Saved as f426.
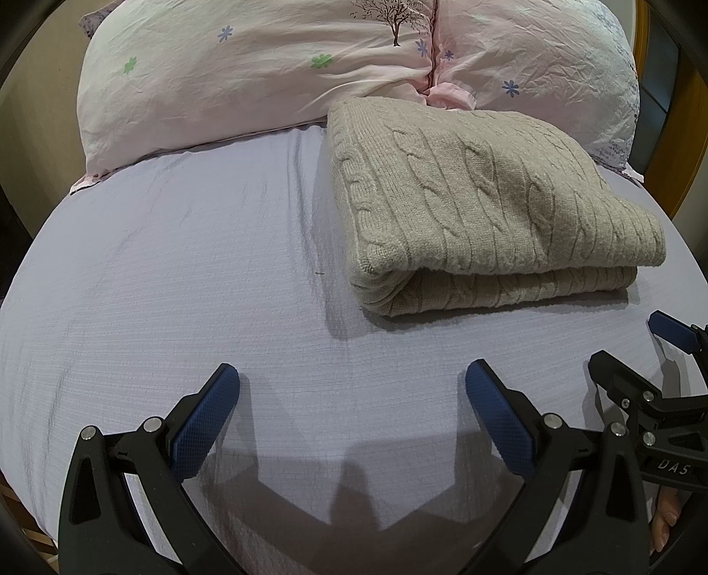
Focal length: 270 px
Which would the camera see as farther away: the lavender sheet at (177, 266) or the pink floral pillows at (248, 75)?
The pink floral pillows.
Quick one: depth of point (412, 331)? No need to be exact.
5 inches.
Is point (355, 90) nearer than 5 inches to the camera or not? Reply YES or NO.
NO.
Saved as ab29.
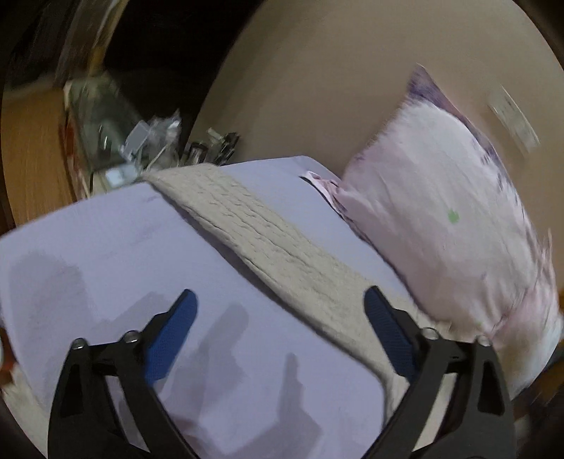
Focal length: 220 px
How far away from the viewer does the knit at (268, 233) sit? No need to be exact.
9 inches.
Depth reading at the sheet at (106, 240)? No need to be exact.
5 inches.
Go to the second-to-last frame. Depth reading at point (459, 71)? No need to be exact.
9 inches.
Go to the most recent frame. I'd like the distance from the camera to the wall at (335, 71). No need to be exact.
16 inches.
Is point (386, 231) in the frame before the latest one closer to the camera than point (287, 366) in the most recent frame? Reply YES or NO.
YES.
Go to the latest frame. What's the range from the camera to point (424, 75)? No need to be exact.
12 inches.
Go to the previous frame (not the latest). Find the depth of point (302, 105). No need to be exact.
9 inches.
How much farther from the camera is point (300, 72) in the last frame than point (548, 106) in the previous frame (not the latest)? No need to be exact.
8 inches.
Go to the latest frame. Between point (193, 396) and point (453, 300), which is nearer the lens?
Point (193, 396).
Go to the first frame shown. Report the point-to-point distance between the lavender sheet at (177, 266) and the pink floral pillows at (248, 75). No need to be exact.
8 inches.
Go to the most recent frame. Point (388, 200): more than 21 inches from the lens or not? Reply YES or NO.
NO.
